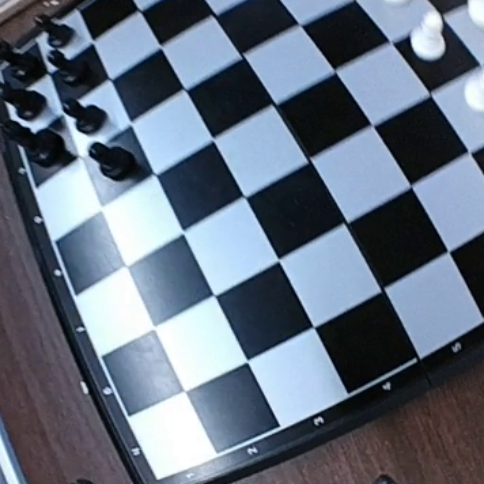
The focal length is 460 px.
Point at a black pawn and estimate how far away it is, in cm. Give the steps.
Location: (116, 161)
Edges: (96, 143), (127, 174)
Span in the image = √((127 − 96)² + (174 − 143)²) = 44 px
Actual span ≈ 2.1 cm
Distance from the camera = focal length × actual span ÷ span in the image = 460 × 2.1 ÷ 44 = 22.0 cm
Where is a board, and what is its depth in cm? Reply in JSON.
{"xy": [316, 246], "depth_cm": 19.0}
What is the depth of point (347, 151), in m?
0.191
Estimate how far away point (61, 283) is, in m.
0.219
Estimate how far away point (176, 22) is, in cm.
22.1
